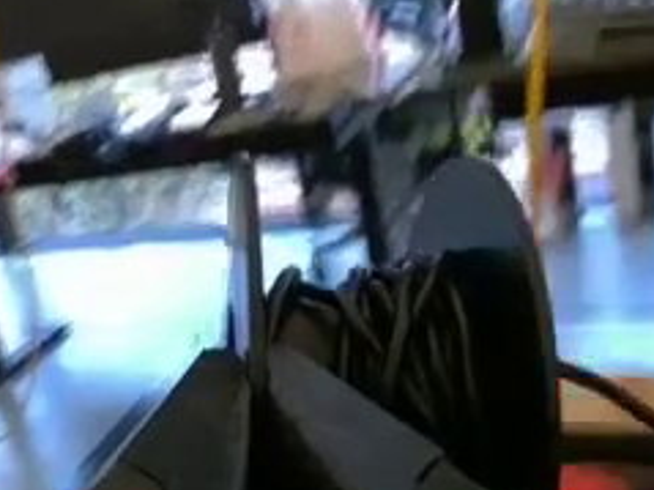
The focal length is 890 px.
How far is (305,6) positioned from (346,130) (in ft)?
1.164

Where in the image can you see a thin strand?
(242, 250)

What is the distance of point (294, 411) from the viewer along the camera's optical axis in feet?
0.277

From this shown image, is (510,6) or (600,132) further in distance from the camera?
(600,132)

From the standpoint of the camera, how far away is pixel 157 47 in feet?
11.243

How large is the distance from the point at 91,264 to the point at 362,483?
13.045 feet

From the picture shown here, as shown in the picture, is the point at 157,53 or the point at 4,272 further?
the point at 4,272

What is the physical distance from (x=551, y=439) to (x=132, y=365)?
2.859 metres

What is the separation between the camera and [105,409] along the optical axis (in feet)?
8.643

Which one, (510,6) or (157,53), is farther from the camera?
(157,53)

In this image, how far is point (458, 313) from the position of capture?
141 millimetres

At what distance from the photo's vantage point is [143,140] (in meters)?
2.030

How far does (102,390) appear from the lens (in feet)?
9.054

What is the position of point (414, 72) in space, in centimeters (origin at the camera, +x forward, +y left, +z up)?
(237.2, -21.2, 44.5)

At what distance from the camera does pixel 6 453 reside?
8.049 ft

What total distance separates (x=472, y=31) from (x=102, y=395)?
2052mm

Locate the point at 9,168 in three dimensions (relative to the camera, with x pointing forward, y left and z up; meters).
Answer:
(2.119, 0.794, 0.193)

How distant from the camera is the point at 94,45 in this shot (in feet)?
11.378
